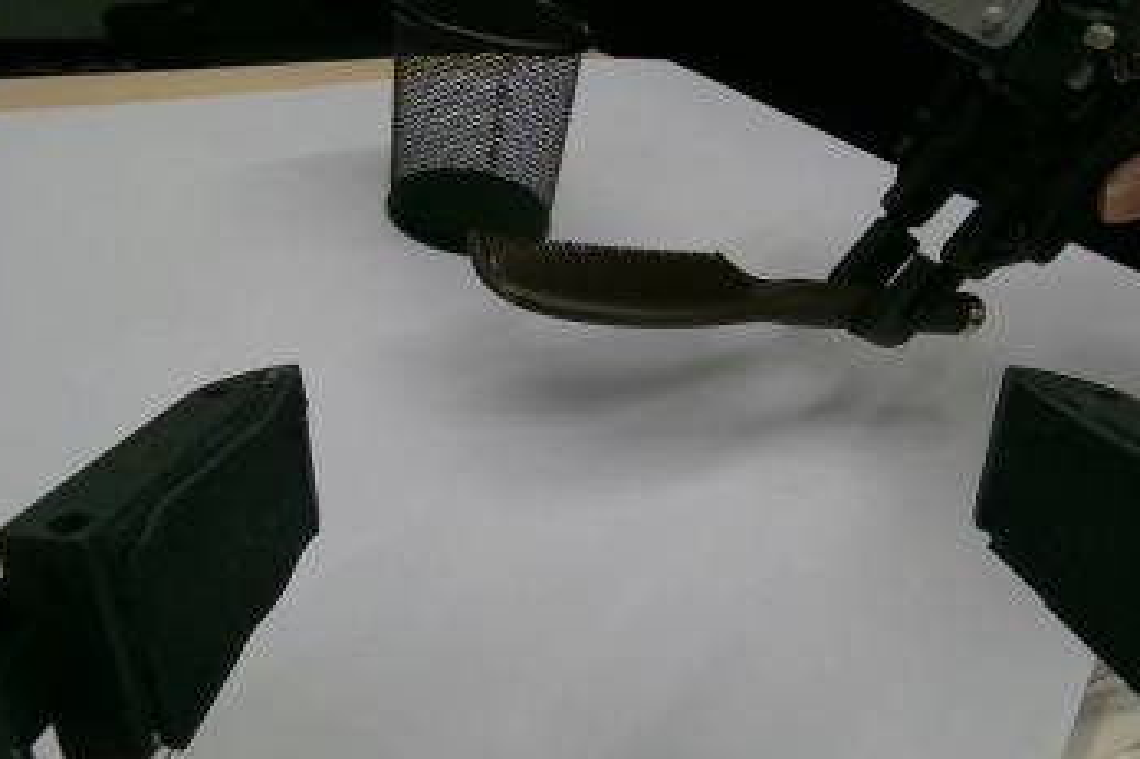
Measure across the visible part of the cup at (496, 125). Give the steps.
True size: about 7.5 cm
Edges: (394, 122), (565, 128)
Size in the image = sqrt((565 - 394)^2 + (128 - 122)^2) = 171 px
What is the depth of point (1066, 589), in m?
0.083
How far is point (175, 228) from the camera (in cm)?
30.5
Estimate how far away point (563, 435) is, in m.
0.260
